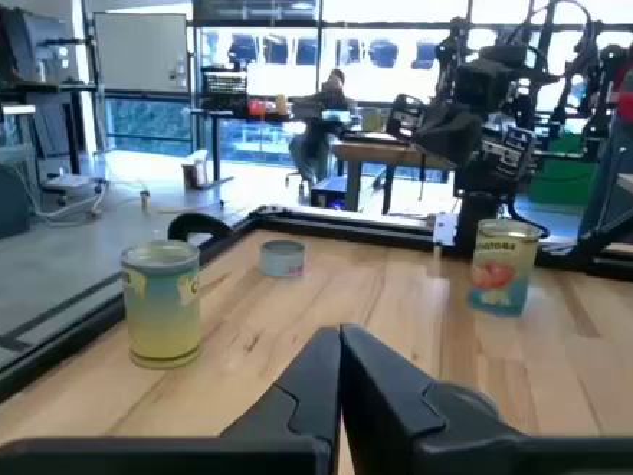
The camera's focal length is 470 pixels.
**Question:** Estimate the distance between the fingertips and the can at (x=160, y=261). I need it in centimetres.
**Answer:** Close to 31.2 cm.

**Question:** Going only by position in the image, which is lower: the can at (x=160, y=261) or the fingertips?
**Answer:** In the image, the fingertips appear lower than the can at (x=160, y=261).

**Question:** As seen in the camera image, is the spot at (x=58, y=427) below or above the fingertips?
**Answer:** In the camera image, the spot at (x=58, y=427) is below the fingertips.

